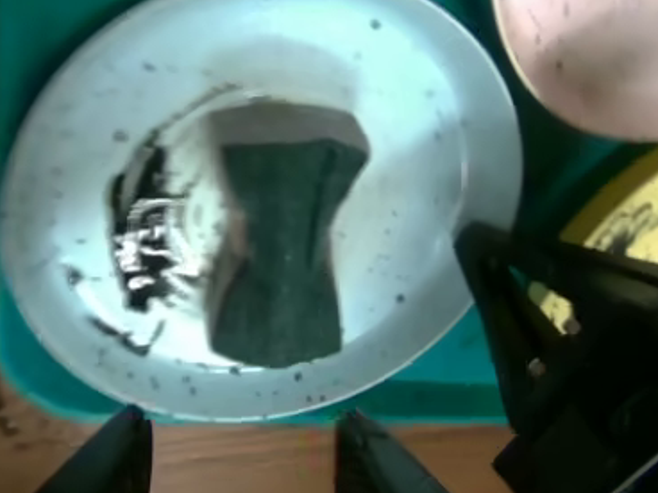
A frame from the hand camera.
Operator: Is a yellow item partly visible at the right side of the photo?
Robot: Yes, it is.
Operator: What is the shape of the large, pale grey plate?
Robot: Round, slightly oval
Operator: what's the real distance the point at (329,172) to the point at (360,315)
Give it in centimeters. No need to be exact.
Robot: 10 cm.
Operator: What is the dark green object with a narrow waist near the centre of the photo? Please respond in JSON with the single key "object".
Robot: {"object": "sponge"}
